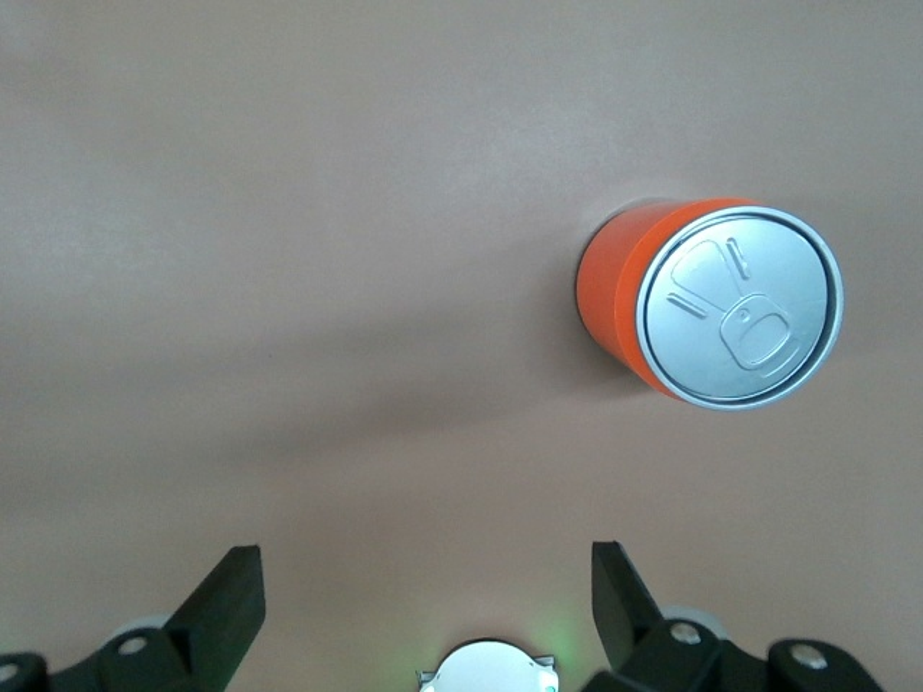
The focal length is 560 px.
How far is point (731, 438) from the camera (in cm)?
67.2
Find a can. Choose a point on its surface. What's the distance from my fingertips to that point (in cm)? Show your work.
Where the fingertips would meet: pixel (428, 551), depth ≈ 16.4 cm
Can: pixel (713, 296), depth ≈ 43.2 cm
Forward = object depth - fingertip depth = 43.2 - 16.4 = 26.8 cm
Right of the fingertips ≈ 20.4 cm
Down from the fingertips ≈ -10.0 cm
Distance = √(forward² + right² + down²) = √(26.8² + 20.4² + (-10.0)²) = 35.1 cm
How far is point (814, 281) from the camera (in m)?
0.430
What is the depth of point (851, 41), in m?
0.570
